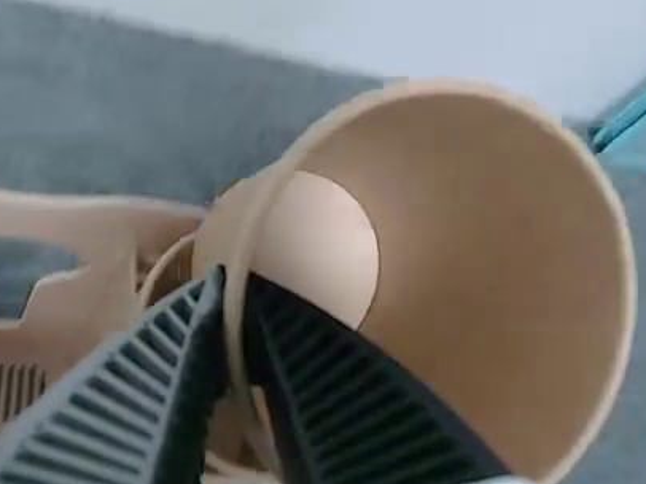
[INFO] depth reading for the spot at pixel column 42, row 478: 8.4 cm
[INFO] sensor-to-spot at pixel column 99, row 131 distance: 41.5 cm
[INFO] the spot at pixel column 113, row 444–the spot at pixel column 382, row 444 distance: 3.3 cm
